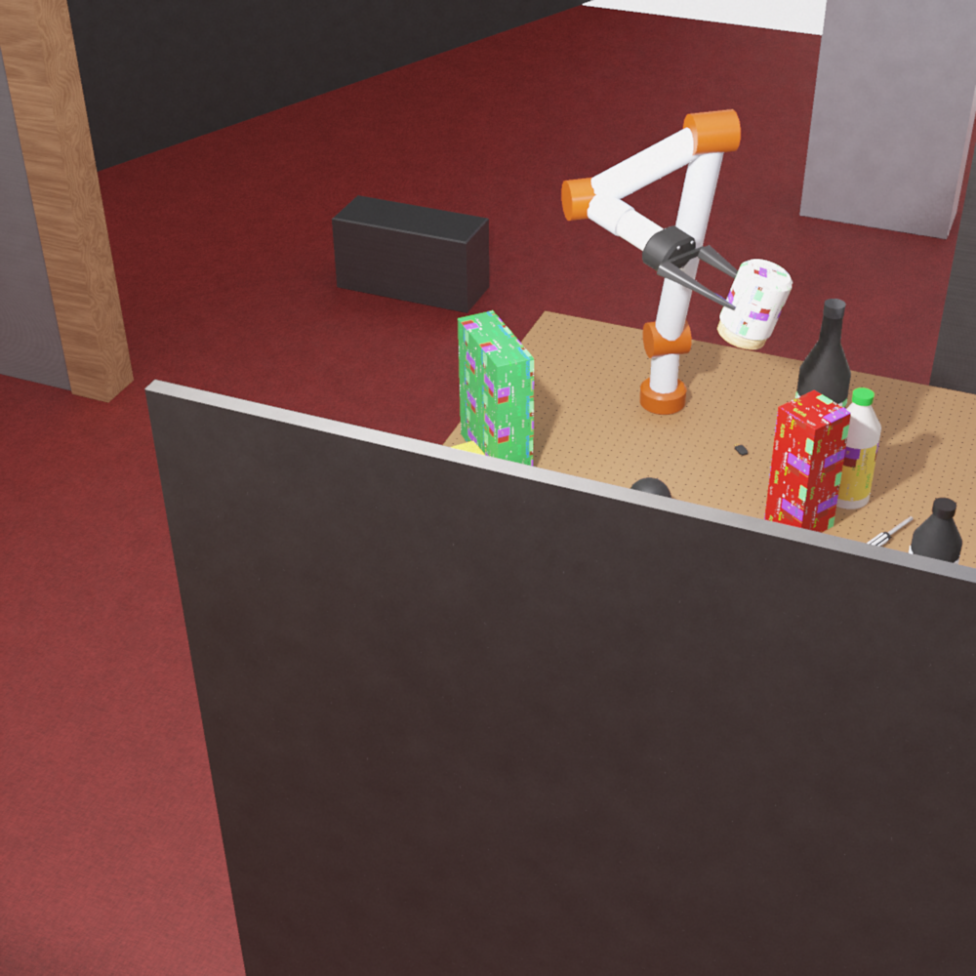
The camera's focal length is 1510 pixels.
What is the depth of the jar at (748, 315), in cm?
201.3
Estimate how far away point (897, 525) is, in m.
2.223
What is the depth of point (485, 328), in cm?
228.7
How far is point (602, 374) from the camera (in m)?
2.586
